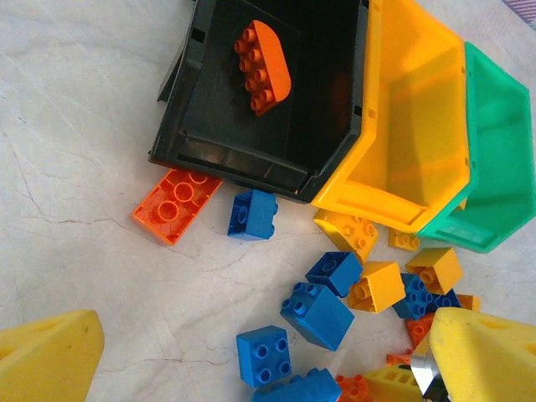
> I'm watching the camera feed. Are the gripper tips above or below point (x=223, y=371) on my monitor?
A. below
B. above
B. above
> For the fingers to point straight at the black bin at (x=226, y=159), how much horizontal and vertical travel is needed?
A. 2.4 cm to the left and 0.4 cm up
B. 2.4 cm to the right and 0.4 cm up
A. 2.4 cm to the left and 0.4 cm up
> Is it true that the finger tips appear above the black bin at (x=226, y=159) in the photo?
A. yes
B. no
B. no
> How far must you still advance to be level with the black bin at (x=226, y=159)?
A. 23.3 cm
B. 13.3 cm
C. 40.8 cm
B. 13.3 cm
